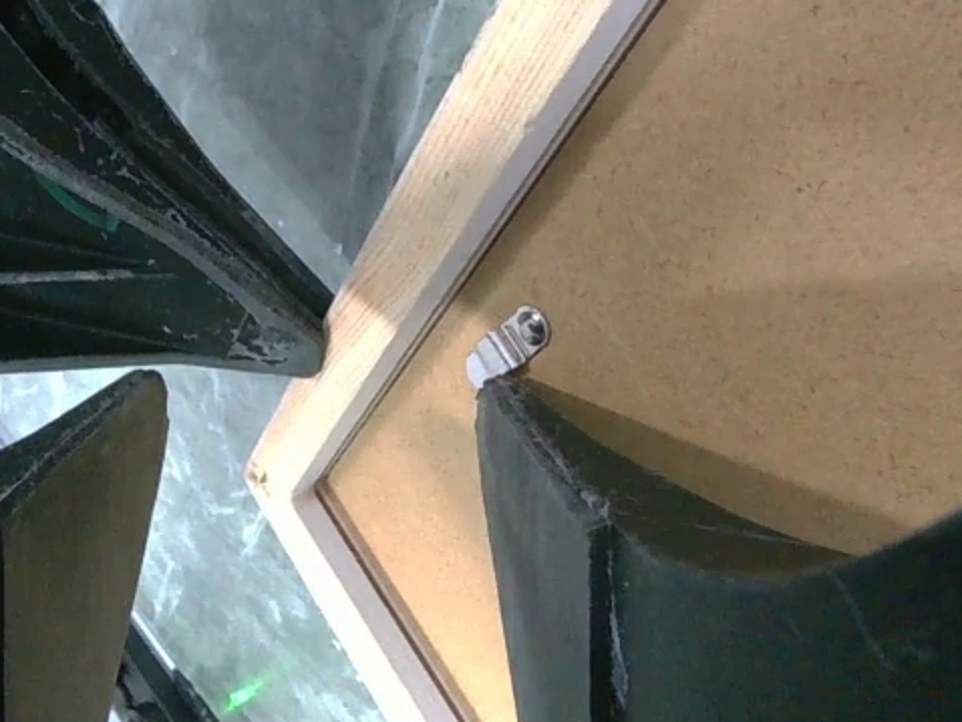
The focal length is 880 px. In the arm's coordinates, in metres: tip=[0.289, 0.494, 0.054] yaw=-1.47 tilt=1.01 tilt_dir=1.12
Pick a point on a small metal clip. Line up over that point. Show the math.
Small metal clip: at (508, 346)
Where the gripper would land: (425, 353)
Error right in the picture ≈ 0.018 m
Error up in the picture ≈ 0.008 m
Picture right, in the arm's axes = (cos(yaw), sin(yaw)) = (cos(-1.47), sin(-1.47)) = (0.101, -0.995)
Picture up, in the arm's axes = (-sin(yaw), cos(yaw)) = (0.995, 0.101)
Move = error right · picture right + error up · picture up = 0.018 · (0.101, -0.995) + 0.008 · (0.995, 0.101) = (0.010, -0.017) m
Target = tip + move = (0.289, 0.494) + (0.010, -0.017) = (0.299, 0.477) m
Length of the move = √(0.010² + (-0.017)²) = 0.01972 m
Already lined up (within 0.02 m)? 0.01972 < 0.02, so yes
